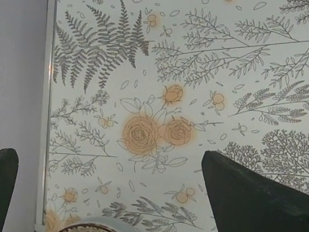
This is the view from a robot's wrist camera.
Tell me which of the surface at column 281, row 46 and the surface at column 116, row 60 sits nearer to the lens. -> The surface at column 281, row 46
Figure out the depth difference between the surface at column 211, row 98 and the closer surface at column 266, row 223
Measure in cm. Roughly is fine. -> About 23 cm
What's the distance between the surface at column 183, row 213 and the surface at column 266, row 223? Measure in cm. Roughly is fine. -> About 25 cm
